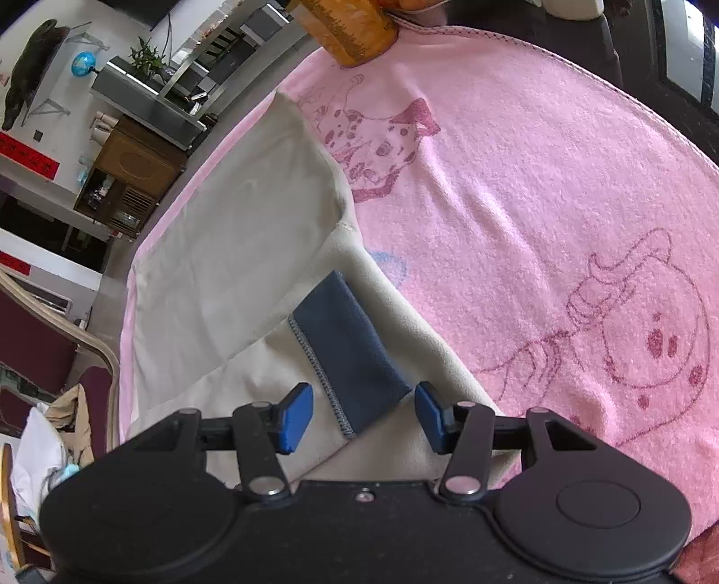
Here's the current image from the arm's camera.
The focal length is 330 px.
distance the dark blue cuff near (354, 351) and the pink blanket near (539, 202)
In meters, please. Answer: About 0.132 m.
Please tell me the depth of the spot at pixel (334, 143) as seen from the camera. In meters, please. Answer: About 0.281 m.
Which of the two, the spot at pixel (370, 276) or the pink blanket near (539, 202), is further from the camera? Answer: The spot at pixel (370, 276).
What distance separates the orange bottle near (351, 27) from the camera? In meters, please. Answer: About 0.267 m.
Between the spot at pixel (88, 289) and the spot at pixel (447, 150), what's the distance? In meters, please. Answer: About 3.941 m.
the spot at pixel (88, 289) vs the dark blue cuff near (354, 351), which is further away Answer: The spot at pixel (88, 289).
What's the camera depth reading for the spot at pixel (229, 59)? In meters, please. Answer: About 1.547 m.
